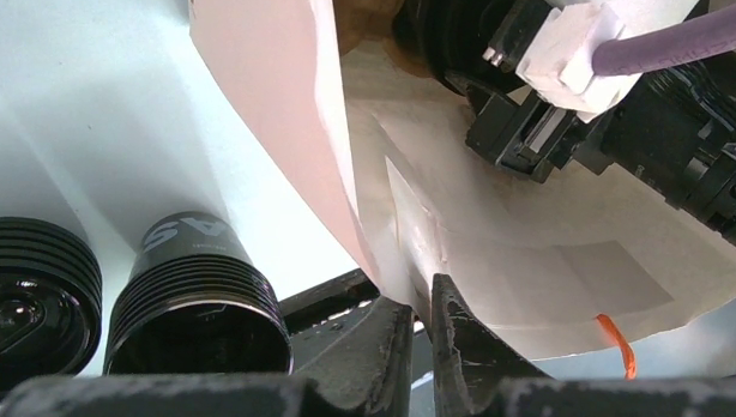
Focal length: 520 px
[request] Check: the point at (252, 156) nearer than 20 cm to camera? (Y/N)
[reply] N
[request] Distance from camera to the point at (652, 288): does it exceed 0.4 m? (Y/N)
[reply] N
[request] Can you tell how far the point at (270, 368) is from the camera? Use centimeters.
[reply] 29.2
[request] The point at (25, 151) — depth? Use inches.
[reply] 13.0
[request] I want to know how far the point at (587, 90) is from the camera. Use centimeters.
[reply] 13.6
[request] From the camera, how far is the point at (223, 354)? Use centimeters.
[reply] 32.1
